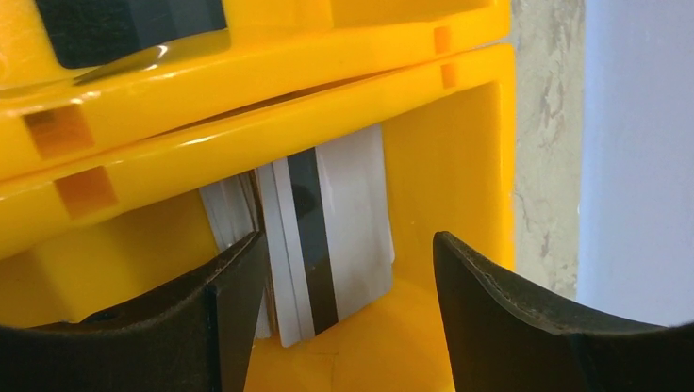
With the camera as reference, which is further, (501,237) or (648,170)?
(648,170)

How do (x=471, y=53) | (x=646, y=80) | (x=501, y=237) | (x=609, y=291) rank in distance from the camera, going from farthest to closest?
(x=609, y=291)
(x=646, y=80)
(x=501, y=237)
(x=471, y=53)

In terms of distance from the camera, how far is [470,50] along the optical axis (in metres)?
0.117

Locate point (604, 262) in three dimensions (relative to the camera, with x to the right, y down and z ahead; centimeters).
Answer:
(28.0, 7.2, 43.5)

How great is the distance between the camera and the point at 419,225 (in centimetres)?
17.6

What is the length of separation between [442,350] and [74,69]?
15.9 centimetres

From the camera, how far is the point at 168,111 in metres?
0.069

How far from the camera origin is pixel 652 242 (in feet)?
1.285

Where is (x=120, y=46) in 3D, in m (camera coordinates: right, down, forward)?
(-0.069, -0.046, 0.125)

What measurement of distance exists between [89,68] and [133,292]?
0.244 feet

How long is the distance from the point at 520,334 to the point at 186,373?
6.3 centimetres

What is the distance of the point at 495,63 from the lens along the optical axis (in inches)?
4.83

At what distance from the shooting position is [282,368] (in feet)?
0.532

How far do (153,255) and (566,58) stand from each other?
1.072 feet

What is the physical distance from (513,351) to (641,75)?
0.379 m

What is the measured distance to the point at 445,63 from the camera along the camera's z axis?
10.9 centimetres

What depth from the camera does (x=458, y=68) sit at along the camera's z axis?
0.113m

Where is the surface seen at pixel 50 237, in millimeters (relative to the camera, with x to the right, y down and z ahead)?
(-44, 6, 61)

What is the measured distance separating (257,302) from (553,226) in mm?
316

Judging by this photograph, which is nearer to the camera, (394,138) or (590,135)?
(394,138)

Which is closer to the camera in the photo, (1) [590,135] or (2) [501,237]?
(2) [501,237]

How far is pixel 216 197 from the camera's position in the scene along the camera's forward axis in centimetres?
15.0

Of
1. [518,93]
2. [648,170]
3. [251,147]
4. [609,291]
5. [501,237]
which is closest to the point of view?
[251,147]
